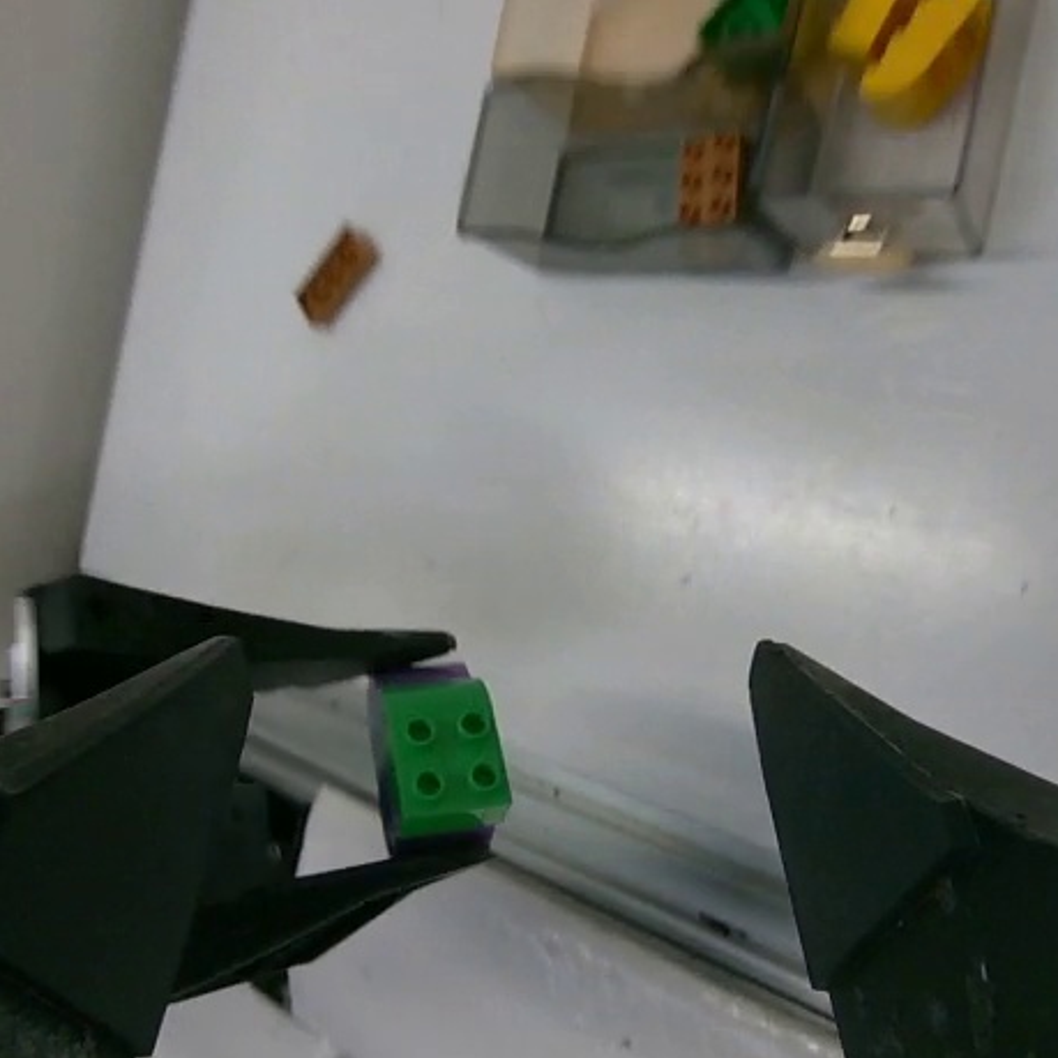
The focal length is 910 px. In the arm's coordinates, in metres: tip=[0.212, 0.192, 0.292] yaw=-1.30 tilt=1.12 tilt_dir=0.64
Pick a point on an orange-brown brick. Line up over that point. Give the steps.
Orange-brown brick: at (708, 157)
Spot straight below the gripper: (928, 663)
Error right in the picture ≈ -0.085 m
Error up in the picture ≈ 0.244 m
Picture right, in the arm's axes = (cos(yaw), sin(yaw)) = (cos(-1.30), sin(-1.30)) = (0.267, -0.964)
Picture up, in the arm's axes = (-sin(yaw), cos(yaw)) = (0.964, 0.267)
Move = error right × picture right + error up × picture up = -0.085 × (0.267, -0.964) + 0.244 × (0.964, 0.267) = (0.213, 0.147) m
Goal = tip + move = (0.212, 0.192) + (0.213, 0.147) = (0.425, 0.339) m
Distance to move = √(0.213² + 0.147²) = 0.259 m
Lined up before the move (within 0.02 m)? 0.259 ≥ 0.02, so no
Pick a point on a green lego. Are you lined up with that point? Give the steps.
Green lego: at (443, 745)
Spot straight below the gripper: (928, 663)
Error right in the picture ≈ -0.088 m
Error up in the picture ≈ -0.024 m
Picture right, in the arm's axes = (cos(yaw), sin(yaw)) = (cos(-1.30), sin(-1.30)) = (0.267, -0.964)
Picture up, in the arm's axes = (-sin(yaw), cos(yaw)) = (0.964, 0.267)
Move = error right × picture right + error up × picture up = -0.088 × (0.267, -0.964) + (-0.024) × (0.964, 0.267) = (-0.047, 0.078) m
Goal = tip + move = (0.212, 0.192) + (-0.047, 0.078) = (0.165, 0.270) m
Distance to move = √((-0.047)² + 0.078²) = 0.091 m
Lined up (within 0.02 m)? 0.091 ≥ 0.02, so no
